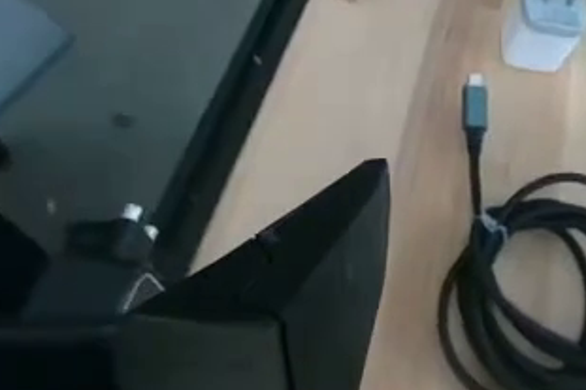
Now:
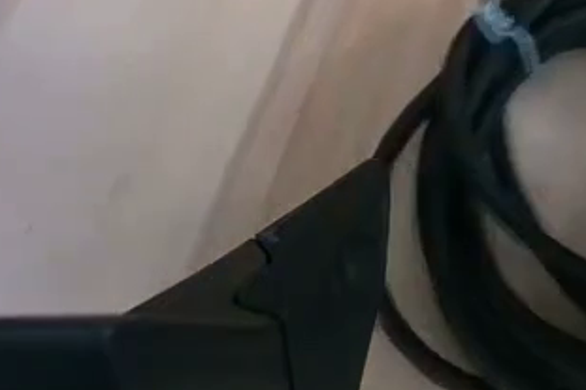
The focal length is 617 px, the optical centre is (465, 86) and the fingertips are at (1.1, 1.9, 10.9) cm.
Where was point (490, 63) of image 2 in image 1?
[490, 240]
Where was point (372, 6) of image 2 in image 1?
[417, 215]
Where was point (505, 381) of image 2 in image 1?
out of view
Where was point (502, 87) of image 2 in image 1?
[495, 251]
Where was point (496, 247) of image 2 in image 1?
[502, 333]
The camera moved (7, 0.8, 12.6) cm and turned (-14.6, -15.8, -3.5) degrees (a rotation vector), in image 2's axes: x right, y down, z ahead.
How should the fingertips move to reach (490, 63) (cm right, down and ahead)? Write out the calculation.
In image 1: (490, 240)
Lens distortion: small
With the camera's turn undone = (490, 240) rotated by (14.6, 15.8, 3.5) degrees = (659, 89)
Parallax in x = 659 − 490 = 169 px
Pixels from centre = 659 − 465 = 194 px
Depth = (focal length × move right − pixels from centre × move ahead) / parallax = (617 × 7 − 194 × 12.6) / 169 = (4319 − 2444.4) / 169 = 1874.6 / 169 = 11.1 cm
Right of the camera = (x − centre x) × depth / focal length = (490 − 465) × 11.1 / 617 = 0.4 cm
Down from the camera = (y − centre y) × depth / focal length = (63 − 86) × 11.1 / 617 = -0.4 cm
From the fingertips = (right, down, depth) − fingertips = (0.4, -0.4, 11.1) − (1.1, 1.9, 10.9) = (-0.7, -2.3, 0.2) cm
If I closed now, would that point be between the fingertips? no
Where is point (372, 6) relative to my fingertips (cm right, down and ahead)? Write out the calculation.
In image 1: (417, 215)
Lens distortion: small
With the camera's turn undone = (417, 215) rotated by (14.6, 15.8, 3.5) degrees = (586, 58)
Parallax in x = 586 − 372 = 214 px
Pixels from centre = 586 − 465 = 121 px
Depth = (focal length × move right − pixels from centre × move ahead) / parallax = (617 × 7 − 121 × 12.6) / 214 = (4319 − 1524.6) / 214 = 2794.4 / 214 = 13.1 cm
Right of the camera = (x − centre x) × depth / focal length = (372 − 465) × 13.1 / 617 = -2.0 cm
Down from the camera = (y − centre y) × depth / focal length = (6 − 86) × 13.1 / 617 = -1.7 cm
From the fingertips = (right, down, depth) − fingertips = (-2.0, -1.7, 13.1) − (1.1, 1.9, 10.9) = (-3.1, -3.6, 2.2) cm
If I closed now, would that point be between the fingertips? no
